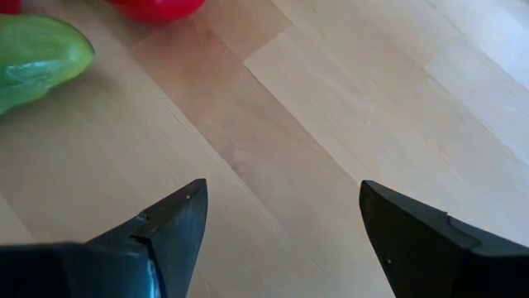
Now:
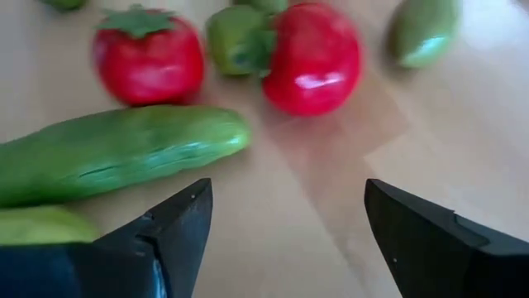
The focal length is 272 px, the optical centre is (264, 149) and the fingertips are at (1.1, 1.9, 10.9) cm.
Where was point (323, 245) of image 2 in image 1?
[209, 162]
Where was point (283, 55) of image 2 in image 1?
out of view
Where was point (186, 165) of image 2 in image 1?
[18, 100]
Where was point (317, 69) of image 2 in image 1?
out of view
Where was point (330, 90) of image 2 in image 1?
out of view
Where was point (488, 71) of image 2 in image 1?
out of view
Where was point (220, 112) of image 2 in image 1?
[48, 22]
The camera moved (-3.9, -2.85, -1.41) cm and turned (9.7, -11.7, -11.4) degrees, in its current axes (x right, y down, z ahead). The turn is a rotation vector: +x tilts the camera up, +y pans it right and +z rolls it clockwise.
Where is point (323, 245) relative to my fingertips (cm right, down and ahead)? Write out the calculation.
Same point in image 1: (209, 162)
Lens distortion: small
Without the rotation = (209, 162) rotated by (-9.7, 11.7, 11.4) degrees = (258, 202)
Parallax in x = 258 − 323 = -65 px
Pixels from centre = 258 − 264 = -6 px
Depth = (focal length × move right − pixels from centre × move ahead) / parallax = (272 × (-3.9) − (-6) × (-1.41)) / (-65) = (-1060.8 − 8.46) / (-65) = -1069.26 / (-65) = 16.5 cm
Right of the camera = (x − centre x) × depth / focal length = (323 − 264) × 16.5 / 272 = 3.6 cm
Down from the camera = (y − centre y) × depth / focal length = (245 − 149) × 16.5 / 272 = 5.8 cm
From the fingertips = (right, down, depth) − fingertips = (3.6, 5.8, 16.5) − (1.1, 1.9, 10.9) = (2.5, 3.9, 5.6) cm
Between the fingers? no
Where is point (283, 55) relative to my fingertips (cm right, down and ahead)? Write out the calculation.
Same point in image 1: out of view, so can't triangulate
Depth ≈ 15.6 cm
Right of the camera = (x − centre x) × depth / focal length = (283 − 264) × 15.6 / 272 = 1.1 cm
Down from the camera = (y − centre y) × depth / focal length = (55 − 149) × 15.6 / 272 = -5.4 cm
From the fingertips = (right, down, depth) − fingertips = (1.1, -5.4, 15.6) − (1.1, 1.9, 10.9) = (0.0, -7.3, 4.7) cm
Between the fingers? no
